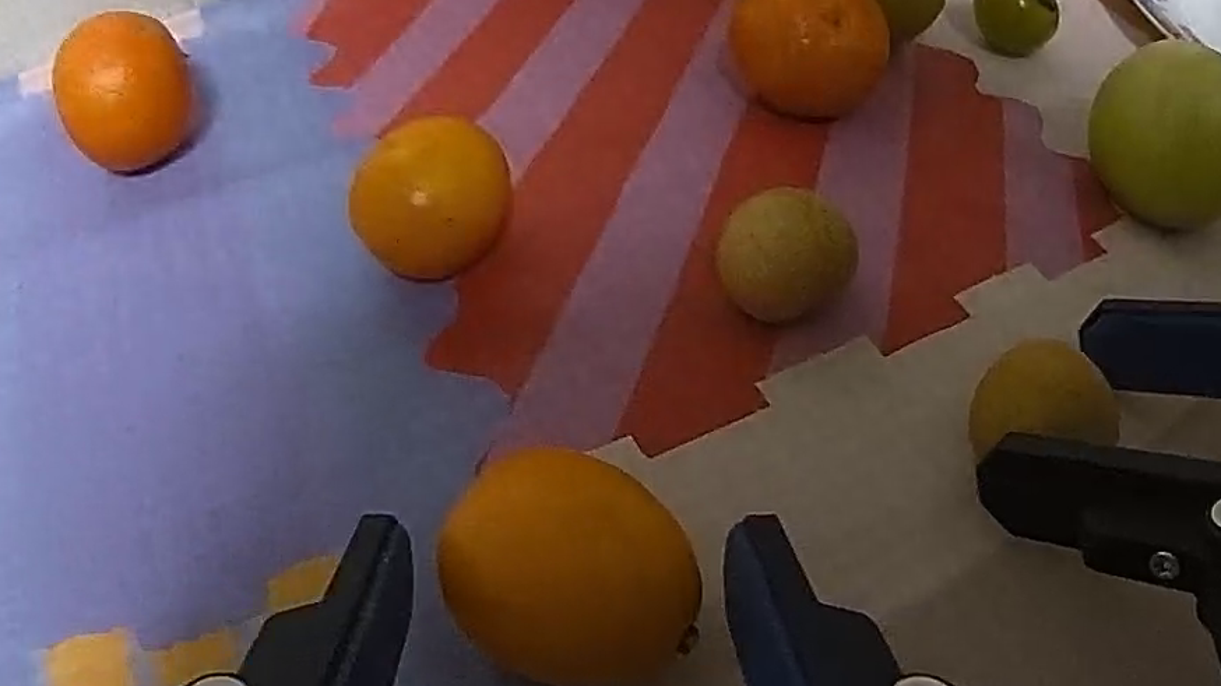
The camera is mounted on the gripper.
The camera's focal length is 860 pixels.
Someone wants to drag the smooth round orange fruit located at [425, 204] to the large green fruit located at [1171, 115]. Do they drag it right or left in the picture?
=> Right.
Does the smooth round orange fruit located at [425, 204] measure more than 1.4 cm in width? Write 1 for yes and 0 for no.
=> 1
